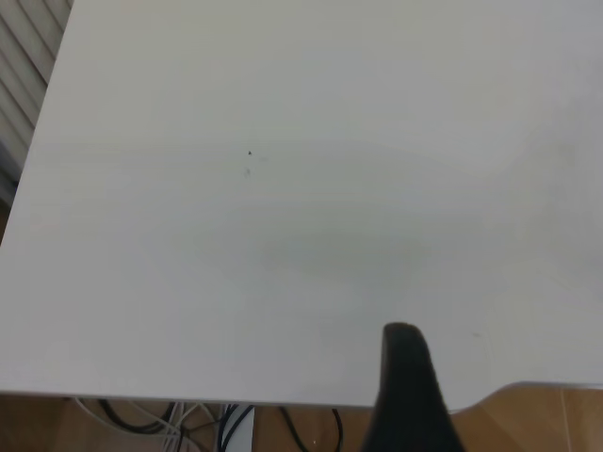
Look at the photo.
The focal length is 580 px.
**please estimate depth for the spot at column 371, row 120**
Somewhere near 23in.

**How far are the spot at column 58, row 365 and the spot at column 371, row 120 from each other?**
About 14in, straight-line.

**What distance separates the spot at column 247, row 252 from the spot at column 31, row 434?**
Roughly 41in in a straight line.

